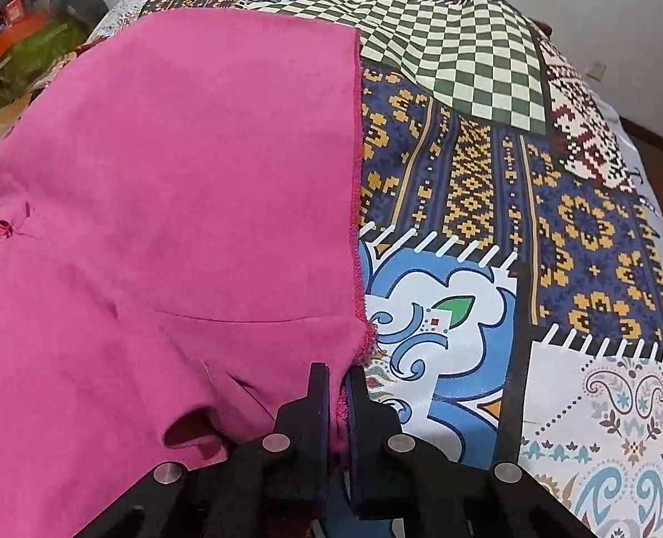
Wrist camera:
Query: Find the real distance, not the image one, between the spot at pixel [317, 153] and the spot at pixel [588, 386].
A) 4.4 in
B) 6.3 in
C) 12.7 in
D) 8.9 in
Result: B)
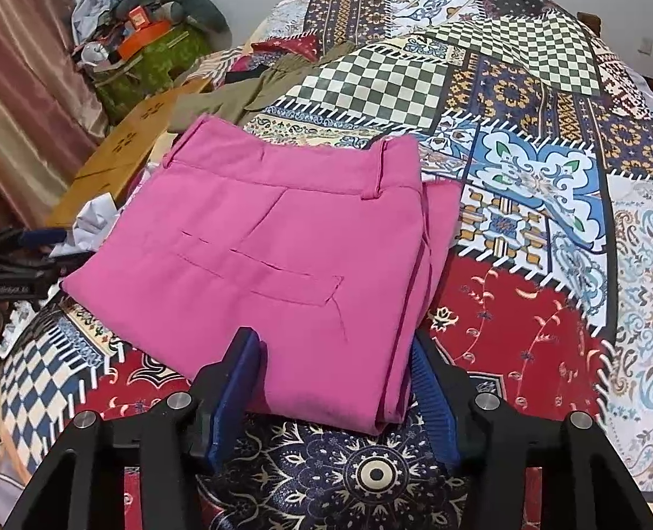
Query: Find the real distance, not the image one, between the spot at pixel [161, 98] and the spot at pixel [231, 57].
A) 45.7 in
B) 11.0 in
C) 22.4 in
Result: B)
